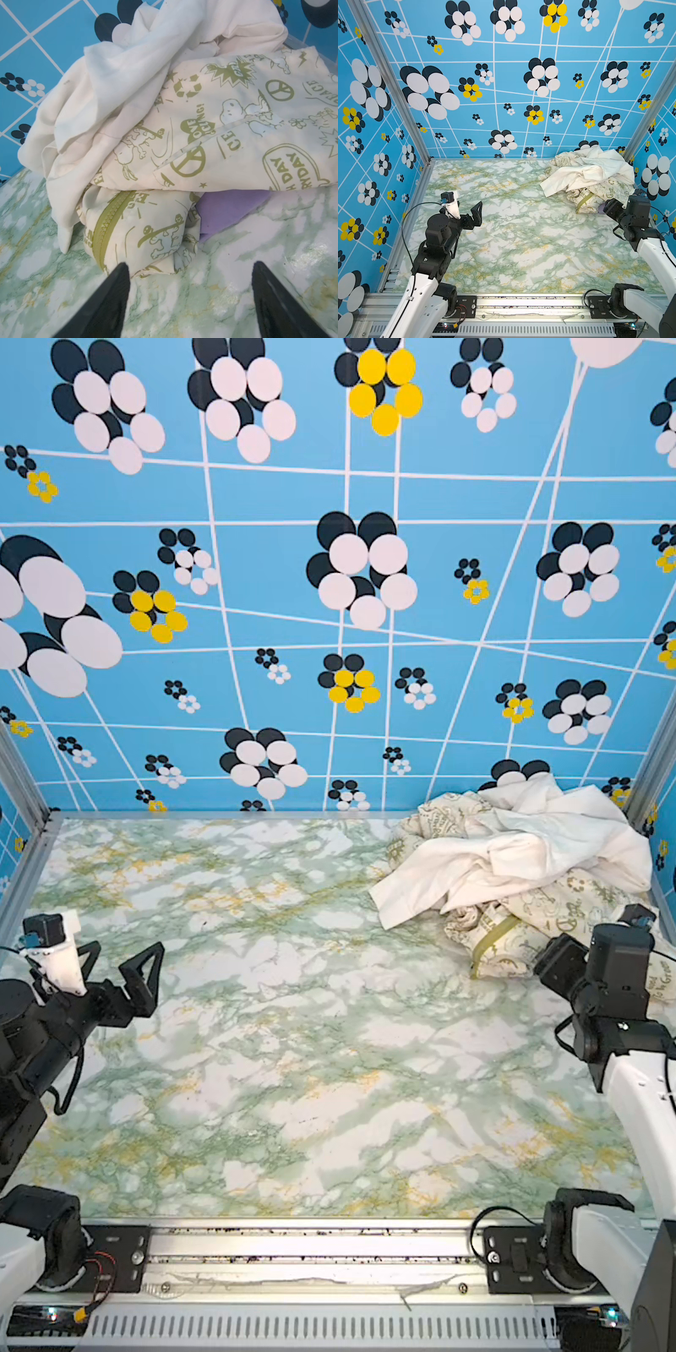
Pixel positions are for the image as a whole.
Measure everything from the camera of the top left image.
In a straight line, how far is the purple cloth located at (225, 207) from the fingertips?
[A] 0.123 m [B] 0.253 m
A
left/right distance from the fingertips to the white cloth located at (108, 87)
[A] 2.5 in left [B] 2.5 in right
A
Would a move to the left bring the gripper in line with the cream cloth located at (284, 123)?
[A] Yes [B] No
B
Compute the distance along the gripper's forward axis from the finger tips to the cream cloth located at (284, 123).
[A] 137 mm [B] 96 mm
B
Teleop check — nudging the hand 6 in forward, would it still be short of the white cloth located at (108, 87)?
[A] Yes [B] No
B
